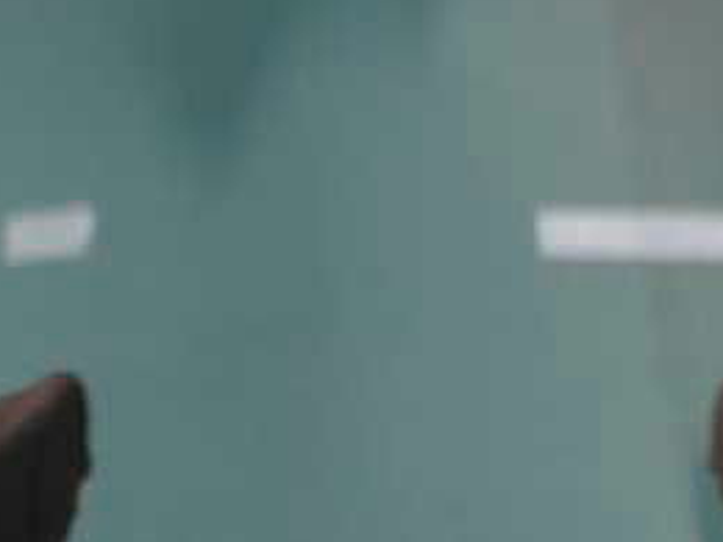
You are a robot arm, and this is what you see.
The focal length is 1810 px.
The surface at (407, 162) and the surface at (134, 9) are 11.7 centimetres apart.
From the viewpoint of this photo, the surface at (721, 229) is 56.9 centimetres away.
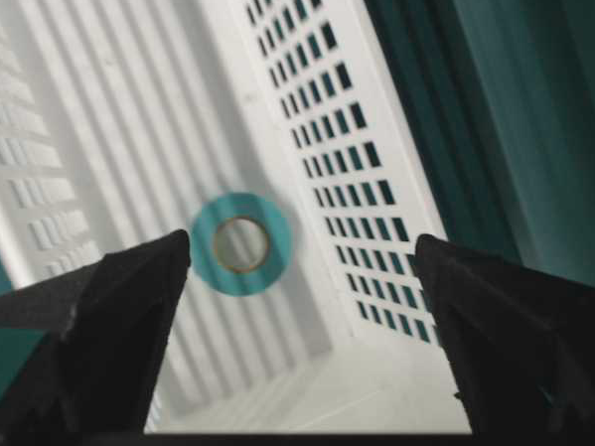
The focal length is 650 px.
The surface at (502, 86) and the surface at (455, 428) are 18.1 centimetres apart.
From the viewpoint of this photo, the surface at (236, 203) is 32.8 centimetres away.
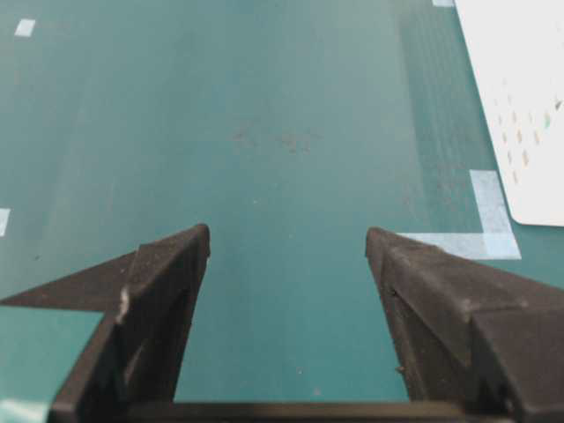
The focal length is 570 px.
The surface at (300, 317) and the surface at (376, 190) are 9.9 centimetres apart.
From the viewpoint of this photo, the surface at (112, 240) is 31.7 centimetres away.
